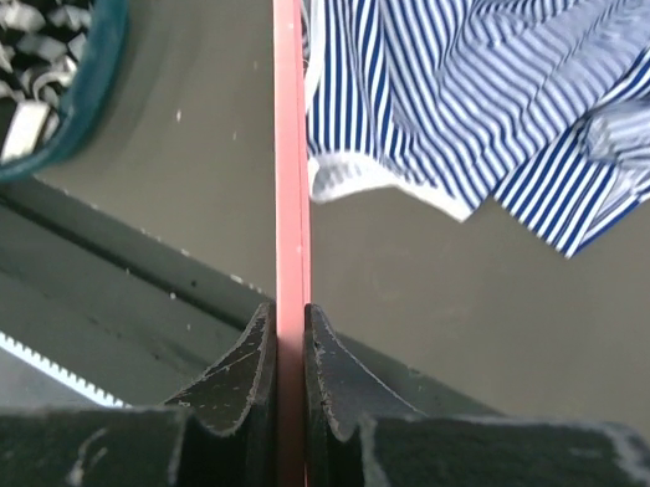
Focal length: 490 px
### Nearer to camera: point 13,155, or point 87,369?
point 13,155

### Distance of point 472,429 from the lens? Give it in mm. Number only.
33

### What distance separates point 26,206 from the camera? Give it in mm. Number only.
498

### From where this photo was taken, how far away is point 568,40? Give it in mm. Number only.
411

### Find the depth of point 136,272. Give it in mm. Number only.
476

